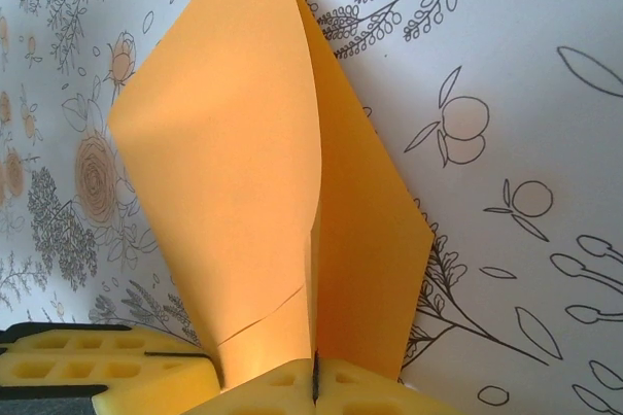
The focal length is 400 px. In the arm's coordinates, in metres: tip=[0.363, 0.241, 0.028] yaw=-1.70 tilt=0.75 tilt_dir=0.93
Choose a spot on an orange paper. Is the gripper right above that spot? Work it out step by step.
Orange paper: pixel (241, 110)
Spot straight below the gripper: (336, 366)
Gap right in the picture ~ -0.032 m
Gap up in the picture ~ 0.066 m
Picture right, in the arm's axes = (cos(yaw), sin(yaw)) = (cos(-1.70), sin(-1.70)) = (-0.129, -0.992)
Picture up, in the arm's axes = (-sin(yaw), cos(yaw)) = (0.992, -0.129)
Move = gap right * picture right + gap up * picture up = -0.032 * (-0.129, -0.992) + 0.066 * (0.992, -0.129) = (0.070, 0.023) m
New position = tip + move = (0.363, 0.241) + (0.070, 0.023) = (0.433, 0.264) m
Length of the move = sqrt(0.070**2 + 0.023**2) = 0.074 m
Lined up (within 0.02 m)? 0.074 >= 0.02, so no
